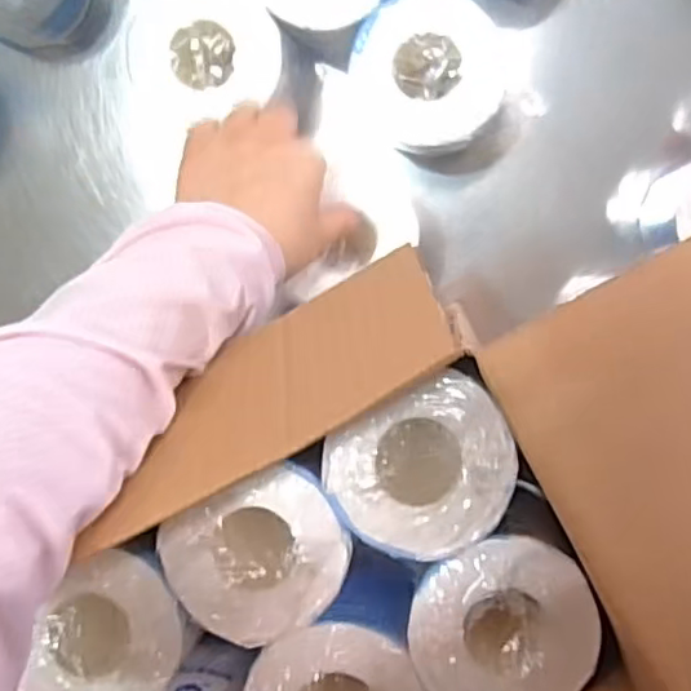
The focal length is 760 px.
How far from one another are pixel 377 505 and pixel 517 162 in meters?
0.322

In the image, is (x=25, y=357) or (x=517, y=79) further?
(x=517, y=79)

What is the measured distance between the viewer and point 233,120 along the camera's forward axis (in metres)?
0.444

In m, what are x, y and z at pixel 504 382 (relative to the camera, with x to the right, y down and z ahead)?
(0.060, 0.014, 0.282)

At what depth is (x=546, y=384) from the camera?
0.279 m

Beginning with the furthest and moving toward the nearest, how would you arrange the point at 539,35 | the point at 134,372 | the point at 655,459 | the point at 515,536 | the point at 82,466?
the point at 539,35
the point at 515,536
the point at 134,372
the point at 82,466
the point at 655,459

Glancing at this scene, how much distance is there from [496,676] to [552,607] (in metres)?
0.045

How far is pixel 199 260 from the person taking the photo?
14.43 inches

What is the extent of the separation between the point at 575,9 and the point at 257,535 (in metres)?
0.442

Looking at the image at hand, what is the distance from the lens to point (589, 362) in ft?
0.907

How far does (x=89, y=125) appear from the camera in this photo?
623mm

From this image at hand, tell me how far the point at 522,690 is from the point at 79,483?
0.247 metres

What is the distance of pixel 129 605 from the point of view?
431mm

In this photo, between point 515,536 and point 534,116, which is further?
point 534,116

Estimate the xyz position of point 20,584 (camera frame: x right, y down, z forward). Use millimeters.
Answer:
(-109, 81, 284)

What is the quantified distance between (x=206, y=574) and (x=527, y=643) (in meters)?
0.171

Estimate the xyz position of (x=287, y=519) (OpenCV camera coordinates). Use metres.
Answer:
(-0.028, 0.090, 0.413)

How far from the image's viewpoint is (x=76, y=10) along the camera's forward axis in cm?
59.3

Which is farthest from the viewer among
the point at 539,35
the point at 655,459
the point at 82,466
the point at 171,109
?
the point at 539,35

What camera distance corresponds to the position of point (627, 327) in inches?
10.82

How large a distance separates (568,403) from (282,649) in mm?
227

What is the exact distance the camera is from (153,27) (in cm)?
49.3

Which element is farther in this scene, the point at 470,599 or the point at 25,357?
the point at 470,599
